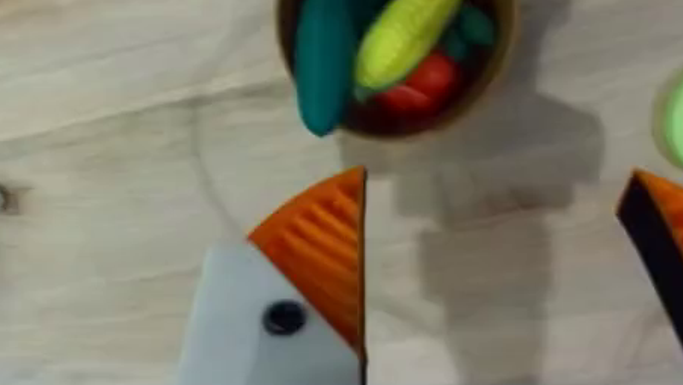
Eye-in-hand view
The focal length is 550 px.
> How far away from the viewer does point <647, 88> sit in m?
Around 0.399m.
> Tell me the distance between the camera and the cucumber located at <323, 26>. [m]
Around 0.345m.
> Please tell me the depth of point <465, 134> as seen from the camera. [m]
Around 0.419m.
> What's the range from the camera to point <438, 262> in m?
Around 0.424m.
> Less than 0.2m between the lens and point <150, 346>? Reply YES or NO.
NO.
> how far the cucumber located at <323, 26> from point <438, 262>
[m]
Around 0.196m.
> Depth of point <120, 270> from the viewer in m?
Around 0.460m.
